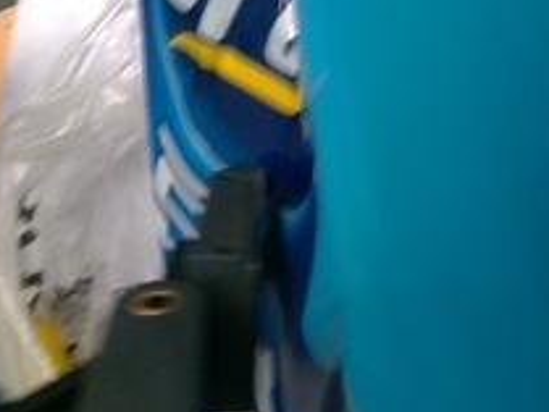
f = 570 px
Prompt: Please tell me the depth of the spot at pixel column 40, row 368 as seen from the camera.
Response: 18.5 cm from the camera.

Prompt: How much more distant than the spot at pixel column 193, row 206 is the spot at pixel column 85, row 98?
Response: Around 14.6 cm deeper.

Prompt: distance the spot at pixel column 193, row 206 and the spot at pixel column 185, row 40
Response: Roughly 3.2 cm in a straight line.

Prompt: Estimate, in the real 3D scene, the distance from the spot at pixel column 40, row 368 to the spot at pixel column 101, row 43.
Response: roughly 14.2 cm

Prompt: Which one is farther, camera-wise: the spot at pixel column 190, row 190 or the spot at pixel column 143, row 156?
Response: Farther: the spot at pixel column 143, row 156

